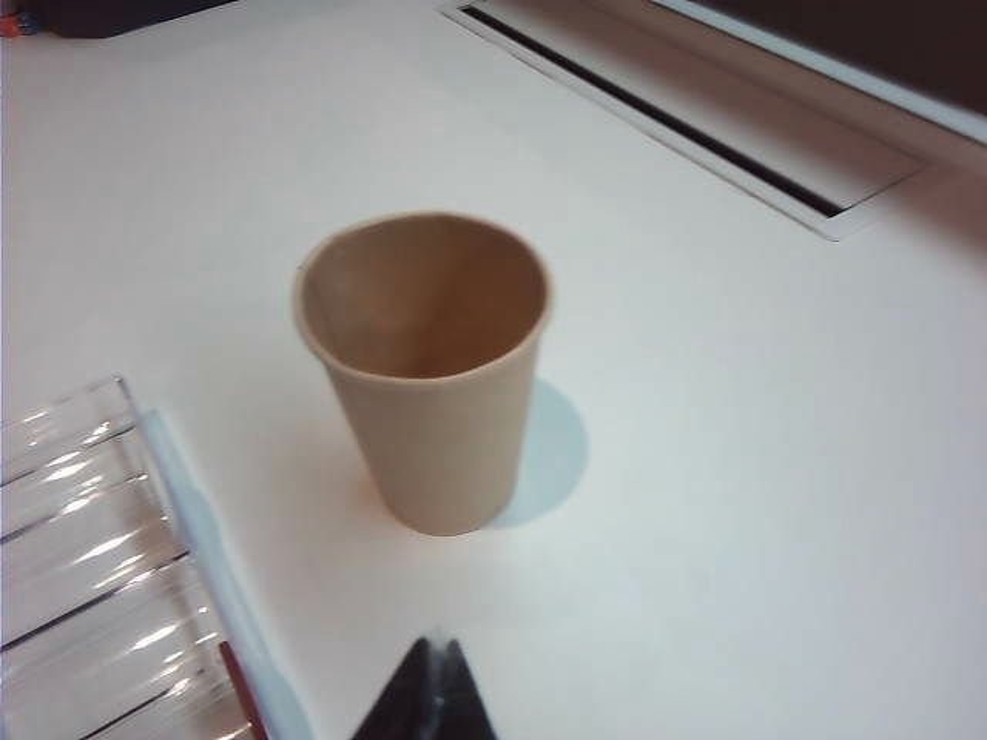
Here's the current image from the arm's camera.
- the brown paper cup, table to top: 3.7 inches.
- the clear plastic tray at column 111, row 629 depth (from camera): 8.9 inches.
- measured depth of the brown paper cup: 9.7 inches.
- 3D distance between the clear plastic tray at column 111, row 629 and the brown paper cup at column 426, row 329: 5.5 inches.
